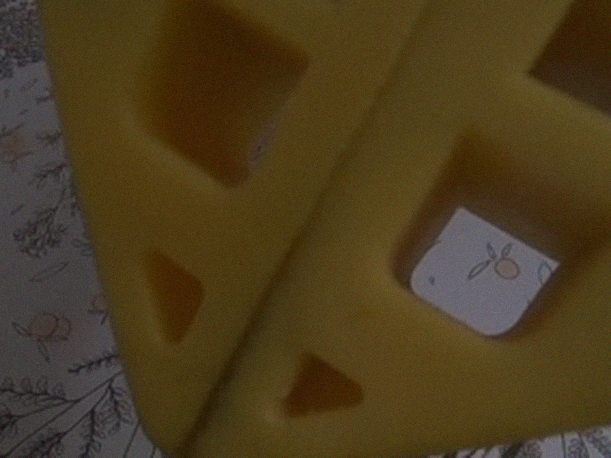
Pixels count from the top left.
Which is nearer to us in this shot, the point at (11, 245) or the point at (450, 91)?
The point at (450, 91)
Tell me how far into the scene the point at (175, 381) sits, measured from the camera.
Approx. 5.8 cm
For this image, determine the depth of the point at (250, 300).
Approx. 5.4 cm
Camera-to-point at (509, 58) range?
Approx. 4.6 cm
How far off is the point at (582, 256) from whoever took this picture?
Approx. 5.2 cm
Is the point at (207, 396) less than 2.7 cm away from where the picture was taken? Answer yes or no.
No
